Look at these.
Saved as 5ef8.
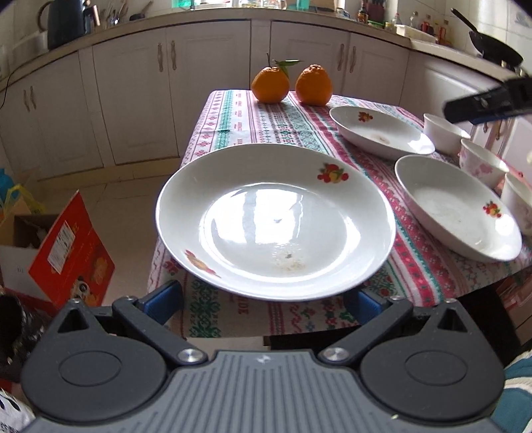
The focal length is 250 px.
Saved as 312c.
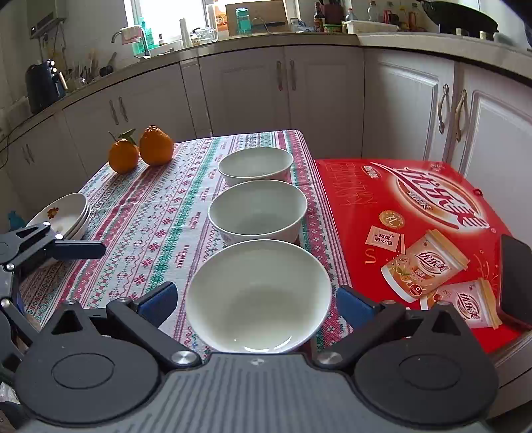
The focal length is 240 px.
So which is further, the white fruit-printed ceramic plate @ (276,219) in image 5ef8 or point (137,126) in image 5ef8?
Point (137,126) in image 5ef8
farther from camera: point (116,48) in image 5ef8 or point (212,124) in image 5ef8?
Point (116,48) in image 5ef8
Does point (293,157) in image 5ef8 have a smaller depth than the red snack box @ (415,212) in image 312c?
Yep
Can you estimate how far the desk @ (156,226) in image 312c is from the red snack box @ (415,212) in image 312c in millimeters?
395 mm
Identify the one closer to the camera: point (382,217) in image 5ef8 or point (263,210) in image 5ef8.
Point (382,217) in image 5ef8
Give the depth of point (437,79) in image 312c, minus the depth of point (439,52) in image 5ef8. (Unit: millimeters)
-224 mm
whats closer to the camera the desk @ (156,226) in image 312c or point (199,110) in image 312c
The desk @ (156,226) in image 312c
